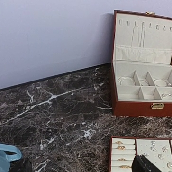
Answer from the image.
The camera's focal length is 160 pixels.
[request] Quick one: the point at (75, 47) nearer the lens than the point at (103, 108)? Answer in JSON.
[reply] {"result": false}
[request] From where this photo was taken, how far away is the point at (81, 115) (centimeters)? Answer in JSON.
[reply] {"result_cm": 43.8}
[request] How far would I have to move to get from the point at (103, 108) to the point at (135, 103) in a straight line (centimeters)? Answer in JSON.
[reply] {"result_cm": 9.7}
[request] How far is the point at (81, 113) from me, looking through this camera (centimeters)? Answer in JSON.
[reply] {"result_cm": 44.3}
